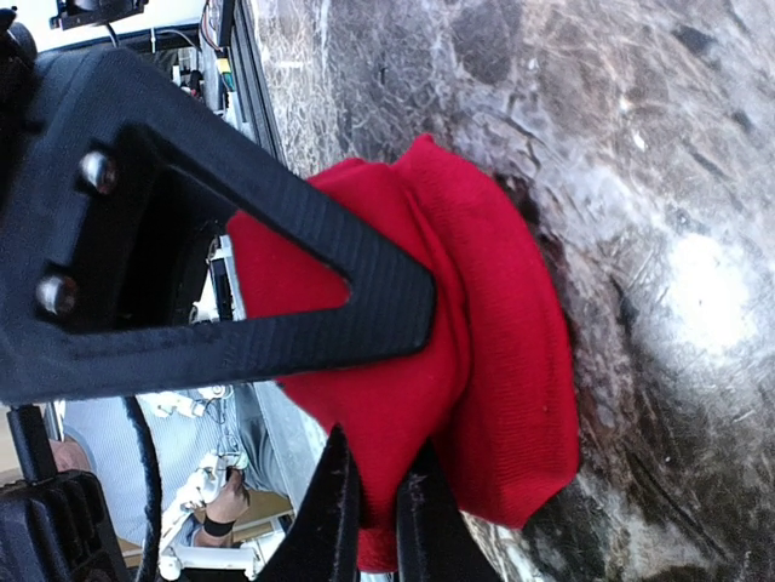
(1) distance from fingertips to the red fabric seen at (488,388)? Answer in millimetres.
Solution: about 27 mm
